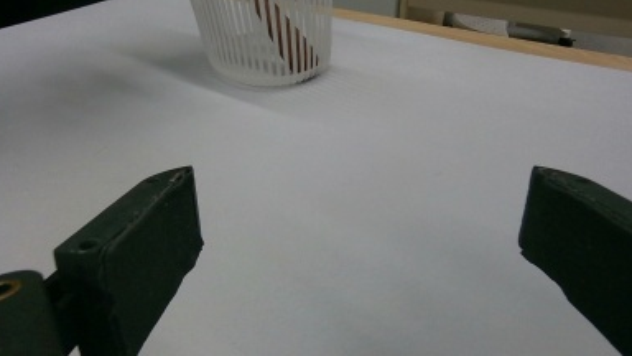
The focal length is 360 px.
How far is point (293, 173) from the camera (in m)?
0.24
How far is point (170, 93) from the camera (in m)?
0.33
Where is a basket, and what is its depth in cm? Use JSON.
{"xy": [262, 12], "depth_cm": 27.7}
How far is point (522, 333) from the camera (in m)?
0.15
